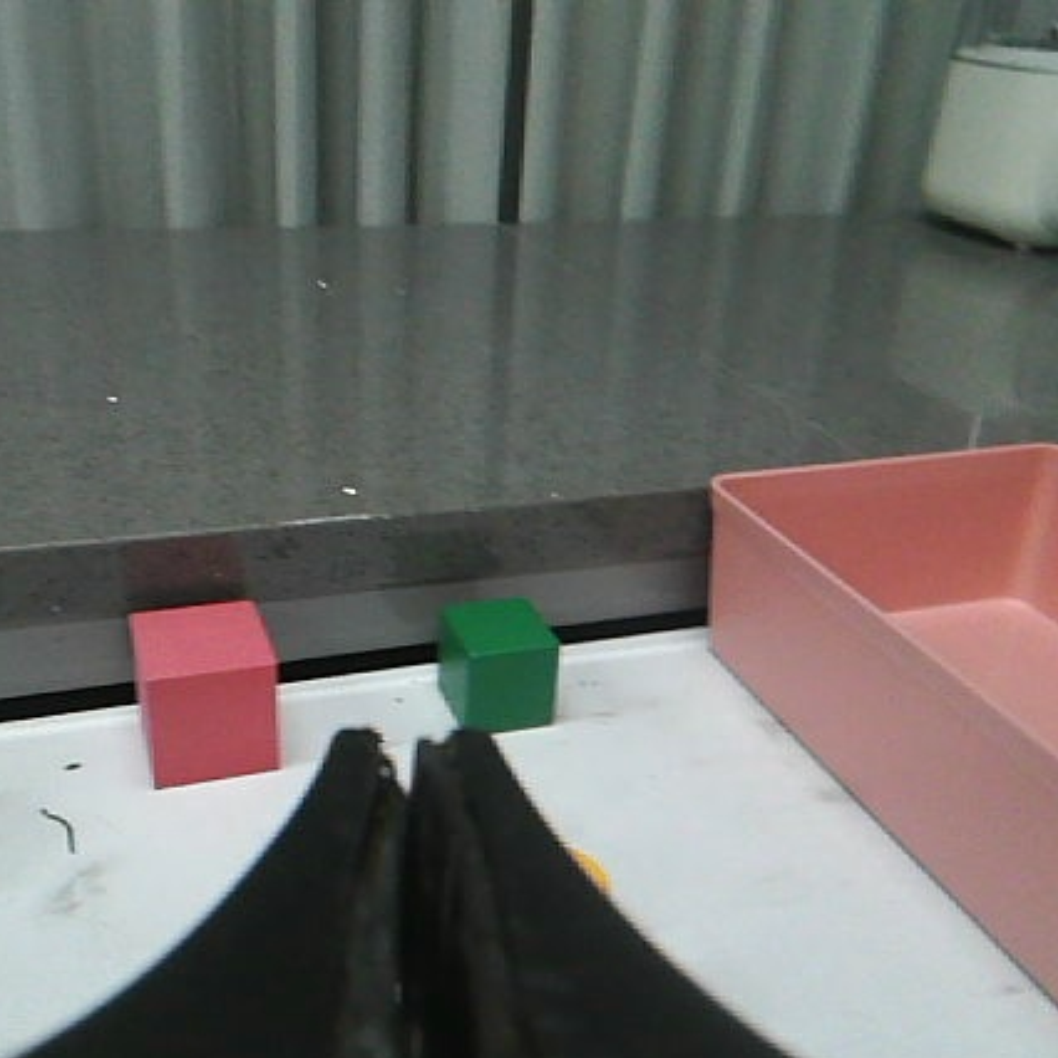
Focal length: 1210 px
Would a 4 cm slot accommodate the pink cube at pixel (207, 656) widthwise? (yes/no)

no

